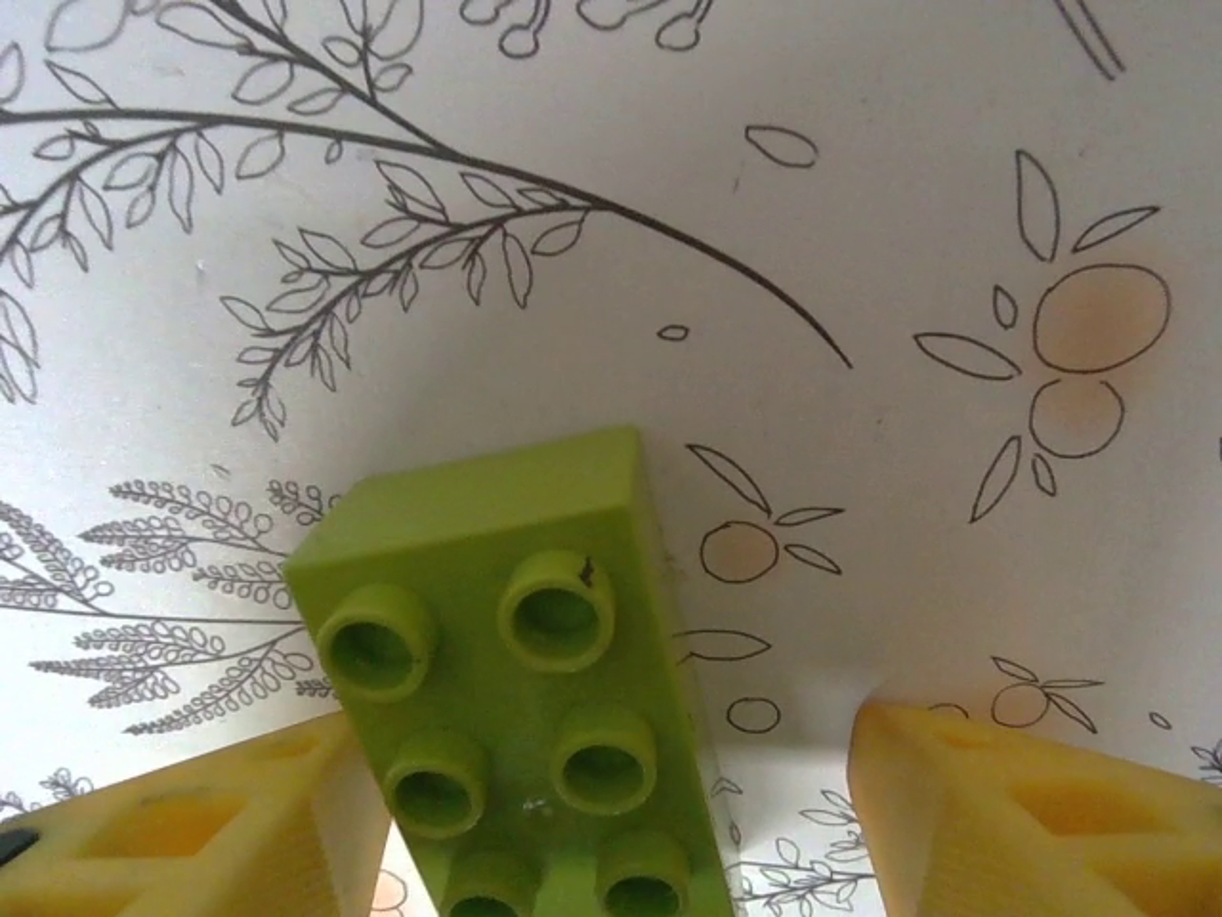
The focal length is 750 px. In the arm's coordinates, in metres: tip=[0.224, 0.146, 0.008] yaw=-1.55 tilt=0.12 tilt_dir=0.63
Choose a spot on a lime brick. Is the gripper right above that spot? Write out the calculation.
Lime brick: pixel (518, 652)
Going straight down, the gripper lands at: (626, 742)
Offset right in the image ≈ -0.007 m
Offset up in the image ≈ 0.027 m
Image right, in the arm's axes = (cos(yaw), sin(yaw)) = (cos(-1.55), sin(-1.55)) = (0.021, -1.000)
Image up, in the arm's axes = (-sin(yaw), cos(yaw)) = (1.000, 0.021)
Move = offset right × image right + offset up × image up = -0.007 × (0.021, -1.000) + 0.027 × (1.000, 0.021) = (0.027, 0.008) m
New position = tip + move = (0.224, 0.146) + (0.027, 0.008) = (0.251, 0.154) m
Length of the move = √(0.027² + 0.008²) = 0.028 m
Lined up (within 0.02 m)? 0.028 ≥ 0.02, so no
